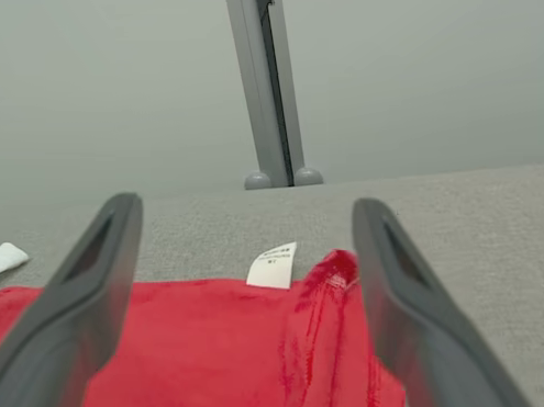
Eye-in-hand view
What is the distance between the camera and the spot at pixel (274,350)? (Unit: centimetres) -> 26.8 cm
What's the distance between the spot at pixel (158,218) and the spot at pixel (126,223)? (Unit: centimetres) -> 34.3 cm
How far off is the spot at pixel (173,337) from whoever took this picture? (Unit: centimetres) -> 28.8 cm
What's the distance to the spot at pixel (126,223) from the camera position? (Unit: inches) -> 3.7 in
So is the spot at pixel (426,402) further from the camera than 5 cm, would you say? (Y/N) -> Y
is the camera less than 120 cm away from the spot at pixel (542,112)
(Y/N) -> Y
